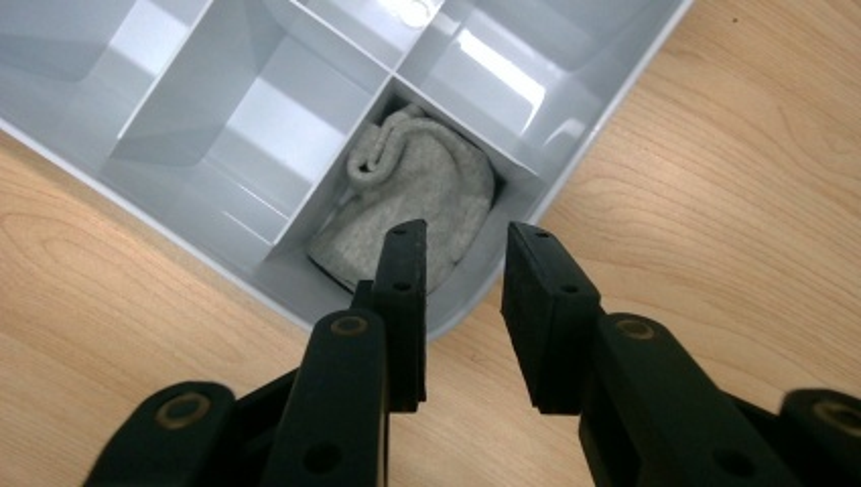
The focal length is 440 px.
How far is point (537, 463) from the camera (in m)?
0.212
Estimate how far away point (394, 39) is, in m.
0.198
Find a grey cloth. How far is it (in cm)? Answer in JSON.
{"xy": [419, 175], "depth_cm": 16.2}
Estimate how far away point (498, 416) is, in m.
0.210
